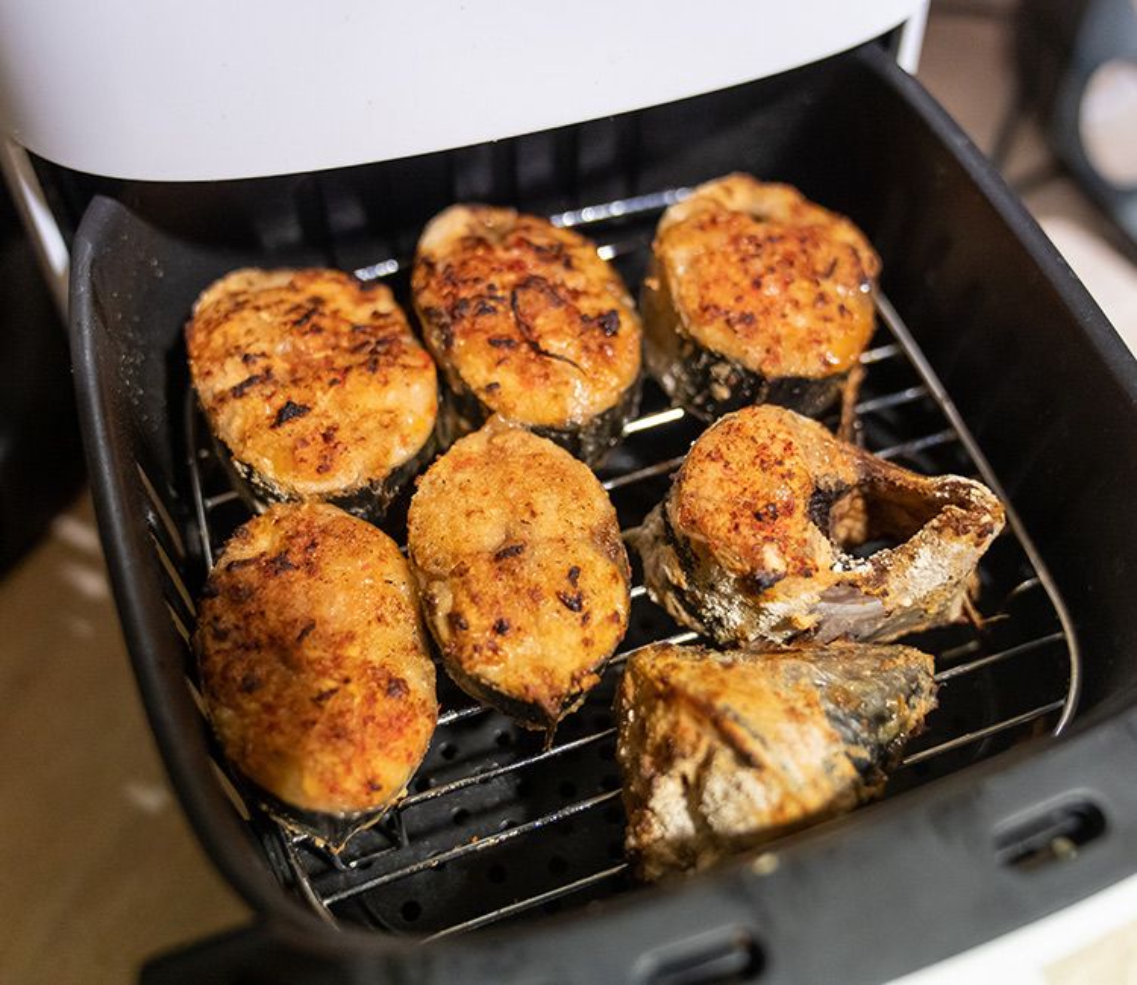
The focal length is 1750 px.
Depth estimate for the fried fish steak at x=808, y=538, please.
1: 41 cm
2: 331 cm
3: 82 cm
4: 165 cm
1
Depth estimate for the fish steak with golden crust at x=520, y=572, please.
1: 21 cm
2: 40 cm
2
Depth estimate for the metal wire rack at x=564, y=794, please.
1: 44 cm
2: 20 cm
1
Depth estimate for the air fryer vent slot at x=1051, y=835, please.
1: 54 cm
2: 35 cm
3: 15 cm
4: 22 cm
2
